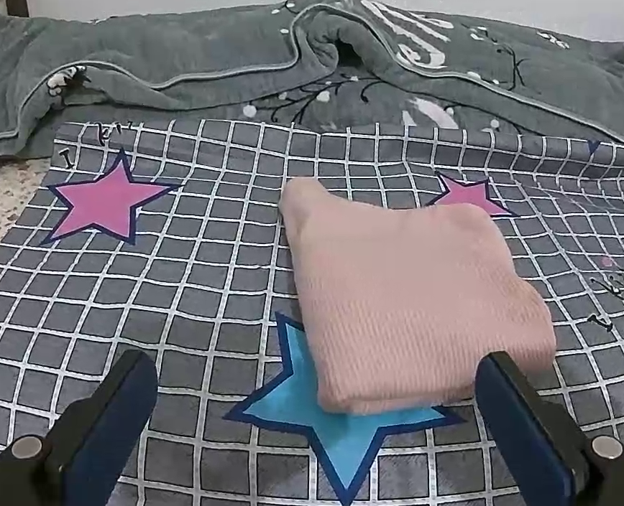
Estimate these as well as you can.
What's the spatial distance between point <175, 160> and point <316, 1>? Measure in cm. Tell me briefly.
Straight-line distance, point <175, 160> to point <316, 1>: 36.4 centimetres.
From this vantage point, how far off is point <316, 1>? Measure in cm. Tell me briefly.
The picture puts point <316, 1> at a depth of 66.0 centimetres.
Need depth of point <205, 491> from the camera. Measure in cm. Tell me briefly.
The distance between the lens and point <205, 491> is 27.9 centimetres.
